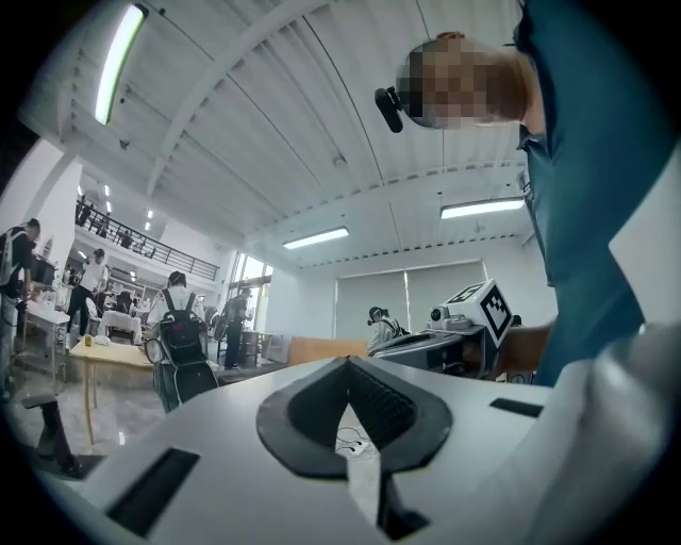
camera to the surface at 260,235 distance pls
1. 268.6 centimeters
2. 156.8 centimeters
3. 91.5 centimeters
1
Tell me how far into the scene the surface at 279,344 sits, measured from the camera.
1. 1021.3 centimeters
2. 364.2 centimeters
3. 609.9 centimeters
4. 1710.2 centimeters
2
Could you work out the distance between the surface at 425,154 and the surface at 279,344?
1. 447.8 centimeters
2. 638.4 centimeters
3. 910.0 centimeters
1
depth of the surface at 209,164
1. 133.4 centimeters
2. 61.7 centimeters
1
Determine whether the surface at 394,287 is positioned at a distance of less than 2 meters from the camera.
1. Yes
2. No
2
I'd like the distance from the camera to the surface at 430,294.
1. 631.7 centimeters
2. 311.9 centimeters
2
